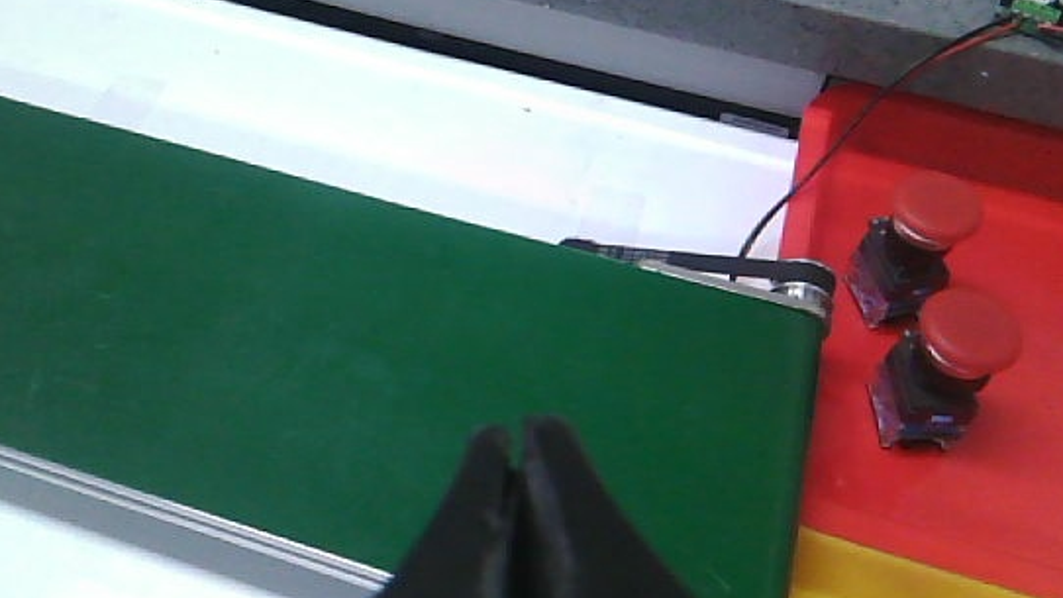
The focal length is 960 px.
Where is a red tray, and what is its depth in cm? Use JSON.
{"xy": [1034, 508], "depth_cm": 40.6}
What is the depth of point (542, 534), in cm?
8.7
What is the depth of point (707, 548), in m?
0.326
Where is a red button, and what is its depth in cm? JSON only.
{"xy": [973, 338], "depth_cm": 36.9}
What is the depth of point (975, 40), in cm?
44.9
